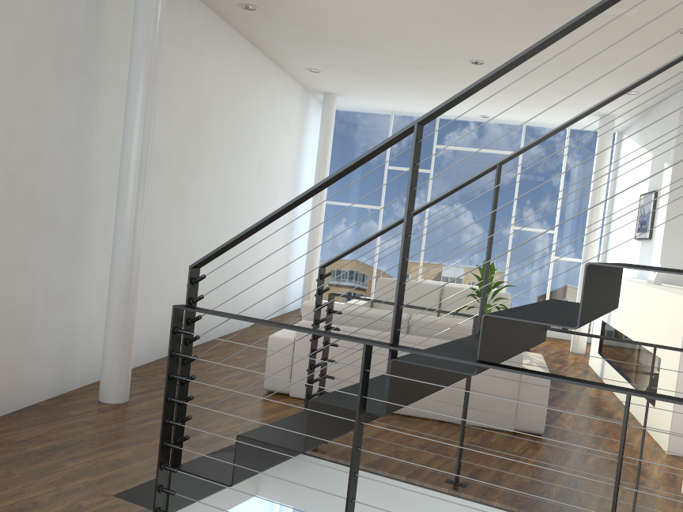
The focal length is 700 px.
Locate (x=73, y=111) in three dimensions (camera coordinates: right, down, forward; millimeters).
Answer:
(-1308, -703, 3456)

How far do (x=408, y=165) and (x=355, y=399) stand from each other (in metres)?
6.47

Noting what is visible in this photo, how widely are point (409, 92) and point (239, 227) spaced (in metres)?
2.29

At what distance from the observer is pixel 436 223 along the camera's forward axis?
8320mm

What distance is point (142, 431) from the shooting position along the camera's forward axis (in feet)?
10.4

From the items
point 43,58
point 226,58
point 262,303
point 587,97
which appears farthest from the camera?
point 262,303

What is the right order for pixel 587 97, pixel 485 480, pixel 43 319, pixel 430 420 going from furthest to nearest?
pixel 587 97
pixel 430 420
pixel 43 319
pixel 485 480

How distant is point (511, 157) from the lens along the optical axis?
271cm

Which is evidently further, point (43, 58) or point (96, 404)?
point (96, 404)

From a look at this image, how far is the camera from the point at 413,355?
204 centimetres

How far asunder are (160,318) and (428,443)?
2093 mm

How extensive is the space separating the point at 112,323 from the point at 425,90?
4.24 meters

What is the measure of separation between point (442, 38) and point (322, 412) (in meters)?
3.50

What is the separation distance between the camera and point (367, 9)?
446 centimetres

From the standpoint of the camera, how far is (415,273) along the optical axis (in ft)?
27.5

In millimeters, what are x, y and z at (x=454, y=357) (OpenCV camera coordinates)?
(296, 267, 1834)

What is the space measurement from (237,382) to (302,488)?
1.24 metres

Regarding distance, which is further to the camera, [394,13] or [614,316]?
[614,316]

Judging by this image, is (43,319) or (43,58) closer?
(43,58)

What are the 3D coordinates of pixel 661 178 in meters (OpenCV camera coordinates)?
(2.67, -0.65, 5.81)

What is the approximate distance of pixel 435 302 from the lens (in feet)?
21.5

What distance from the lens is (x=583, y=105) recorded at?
260 inches

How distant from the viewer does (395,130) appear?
8.40 meters
